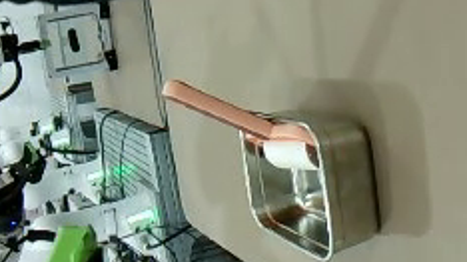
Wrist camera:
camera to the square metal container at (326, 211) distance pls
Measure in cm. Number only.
59.8
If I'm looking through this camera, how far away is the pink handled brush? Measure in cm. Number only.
66.1
